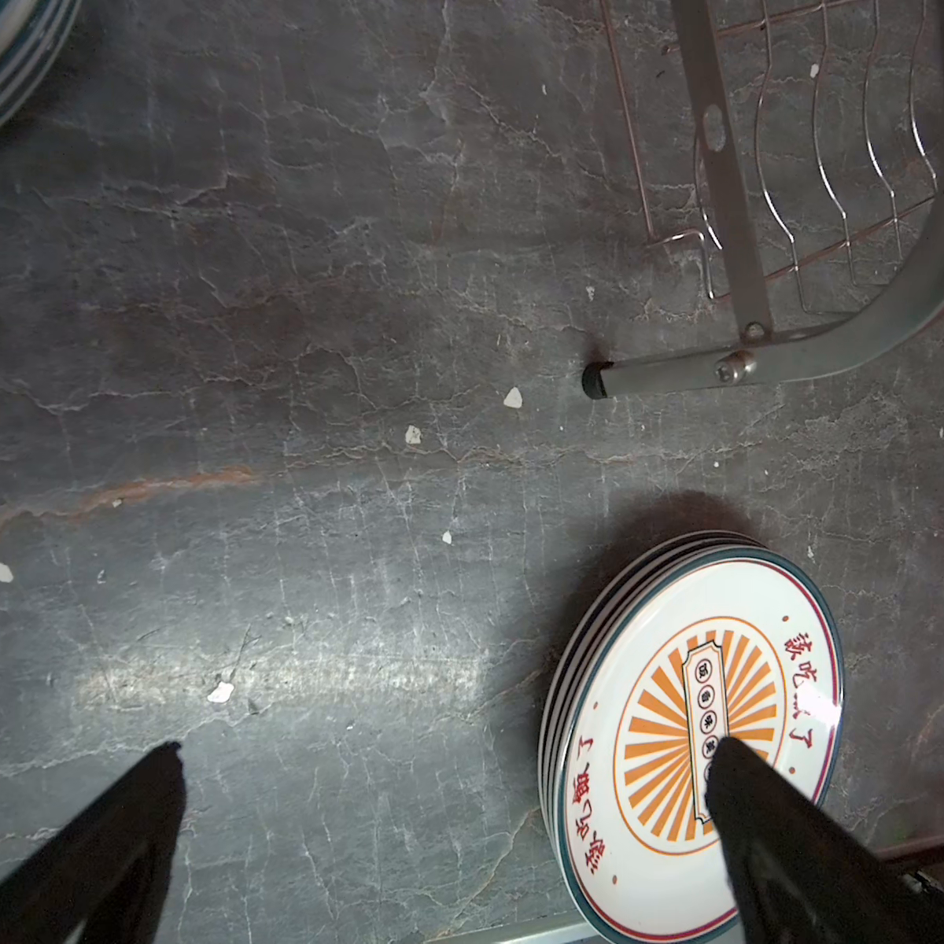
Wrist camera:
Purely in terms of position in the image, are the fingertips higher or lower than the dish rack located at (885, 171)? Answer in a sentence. In the image, the fingertips appear lower than the dish rack located at (885, 171).
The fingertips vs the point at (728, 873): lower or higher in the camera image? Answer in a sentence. In the camera image, the fingertips appear higher than the point at (728, 873).
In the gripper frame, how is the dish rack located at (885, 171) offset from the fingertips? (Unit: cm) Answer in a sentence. Shift 25.6cm right, 9.3cm up and 28.7cm forward.
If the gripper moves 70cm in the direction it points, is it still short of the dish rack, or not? nope
